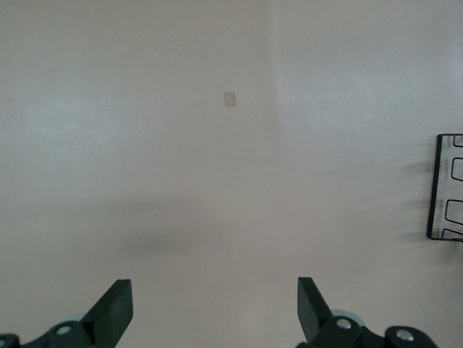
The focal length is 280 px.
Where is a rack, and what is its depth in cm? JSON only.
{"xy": [447, 188], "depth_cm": 59.2}
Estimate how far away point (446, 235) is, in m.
0.600
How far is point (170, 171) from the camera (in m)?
0.605
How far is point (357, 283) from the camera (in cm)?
62.1
